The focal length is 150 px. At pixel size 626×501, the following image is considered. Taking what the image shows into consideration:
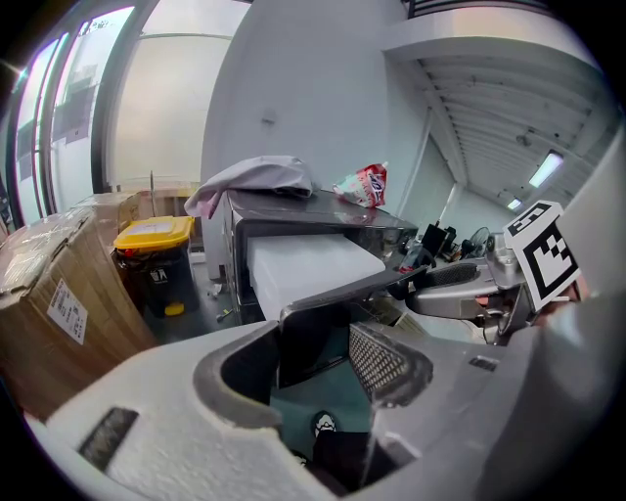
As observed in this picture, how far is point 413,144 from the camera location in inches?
58.74

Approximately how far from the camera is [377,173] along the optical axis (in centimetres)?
54.8

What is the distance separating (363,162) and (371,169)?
929 millimetres

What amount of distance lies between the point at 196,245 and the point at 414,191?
3.155 m

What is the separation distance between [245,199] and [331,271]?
0.641ft

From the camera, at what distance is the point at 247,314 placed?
0.723 ft

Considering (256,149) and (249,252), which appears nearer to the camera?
(249,252)

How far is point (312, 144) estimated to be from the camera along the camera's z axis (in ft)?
3.120

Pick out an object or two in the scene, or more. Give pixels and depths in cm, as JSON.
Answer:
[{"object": "panel", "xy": [314, 337], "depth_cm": 10.2}]

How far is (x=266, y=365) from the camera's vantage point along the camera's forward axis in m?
0.084

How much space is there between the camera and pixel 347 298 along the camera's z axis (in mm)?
103

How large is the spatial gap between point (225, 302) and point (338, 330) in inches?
42.39

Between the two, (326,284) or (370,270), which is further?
(370,270)

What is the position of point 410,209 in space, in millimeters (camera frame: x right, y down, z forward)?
(1795, -723, 2360)

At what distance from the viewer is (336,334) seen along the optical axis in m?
0.108

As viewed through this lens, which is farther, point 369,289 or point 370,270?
point 370,270

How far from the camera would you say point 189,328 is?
66.7cm

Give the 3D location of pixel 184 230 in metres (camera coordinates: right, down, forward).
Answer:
(-0.641, -0.095, 0.599)
